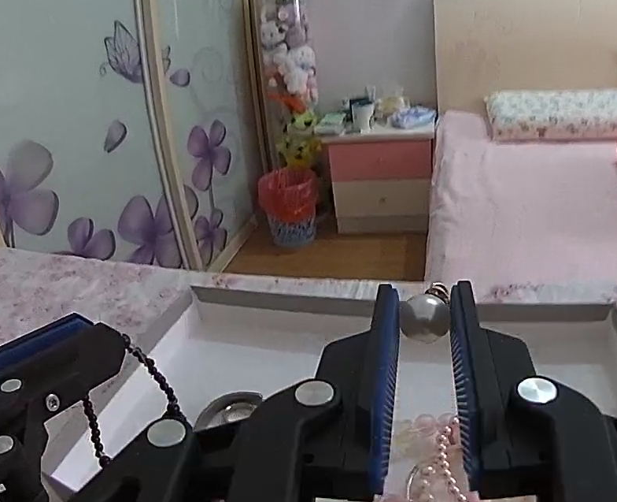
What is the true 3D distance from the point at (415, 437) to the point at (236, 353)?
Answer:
~0.15 m
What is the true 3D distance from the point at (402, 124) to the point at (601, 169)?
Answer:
~0.88 m
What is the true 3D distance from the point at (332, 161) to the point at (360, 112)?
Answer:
~0.24 m
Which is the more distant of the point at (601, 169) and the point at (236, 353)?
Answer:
The point at (601, 169)
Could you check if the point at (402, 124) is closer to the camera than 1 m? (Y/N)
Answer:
N
